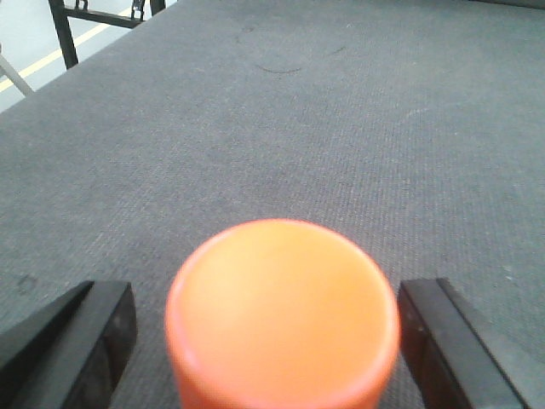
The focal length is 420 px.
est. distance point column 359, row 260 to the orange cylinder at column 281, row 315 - 0.022m
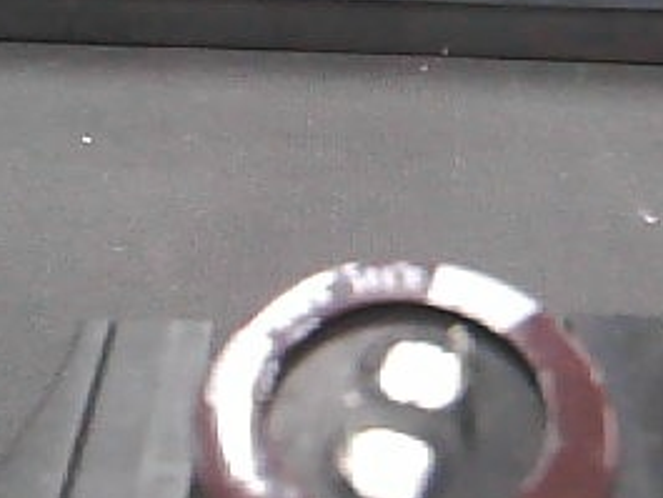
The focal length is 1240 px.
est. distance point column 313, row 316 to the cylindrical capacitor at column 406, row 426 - 0.012m
